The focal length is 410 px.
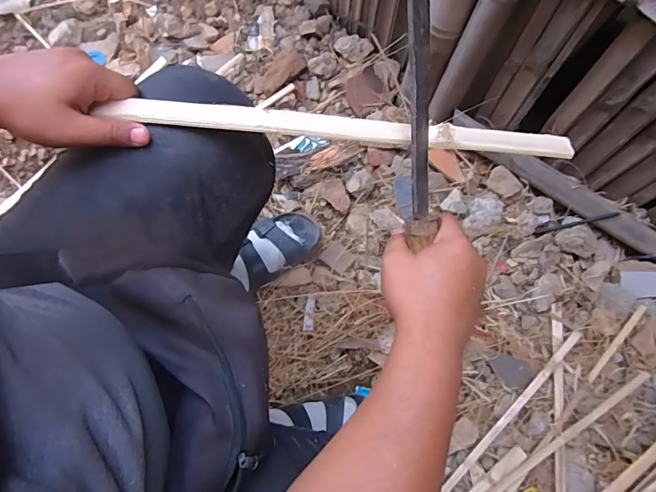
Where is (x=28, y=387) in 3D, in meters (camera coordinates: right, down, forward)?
(-0.190, 0.090, 0.259)

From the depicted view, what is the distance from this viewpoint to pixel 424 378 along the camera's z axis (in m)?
0.289

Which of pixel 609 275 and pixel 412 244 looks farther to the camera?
pixel 609 275

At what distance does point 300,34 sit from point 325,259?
475mm

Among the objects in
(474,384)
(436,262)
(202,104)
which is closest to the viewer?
(436,262)

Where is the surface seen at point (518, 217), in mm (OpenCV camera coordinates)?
(352, -53, 756)

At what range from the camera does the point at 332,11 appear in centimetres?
86.0

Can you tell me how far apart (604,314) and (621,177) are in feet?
0.806

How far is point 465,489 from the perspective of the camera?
65.9cm

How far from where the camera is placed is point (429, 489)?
0.909ft

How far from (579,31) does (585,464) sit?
66.2 centimetres

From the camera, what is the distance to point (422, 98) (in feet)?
1.128

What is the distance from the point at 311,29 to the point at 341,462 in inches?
32.16

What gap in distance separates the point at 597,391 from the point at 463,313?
554 millimetres

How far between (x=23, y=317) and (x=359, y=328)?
0.497 m

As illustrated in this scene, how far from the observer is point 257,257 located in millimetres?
712

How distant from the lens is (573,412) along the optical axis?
0.681 meters

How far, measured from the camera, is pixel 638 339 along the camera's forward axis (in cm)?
71.8

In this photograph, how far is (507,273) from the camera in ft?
2.445

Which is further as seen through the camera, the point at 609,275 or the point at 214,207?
the point at 609,275

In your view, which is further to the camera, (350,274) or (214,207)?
(350,274)

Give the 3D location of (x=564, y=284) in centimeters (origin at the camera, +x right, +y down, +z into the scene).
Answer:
(42.6, 6.9, 73.7)

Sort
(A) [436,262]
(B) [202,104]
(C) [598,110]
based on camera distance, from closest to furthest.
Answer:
1. (A) [436,262]
2. (B) [202,104]
3. (C) [598,110]
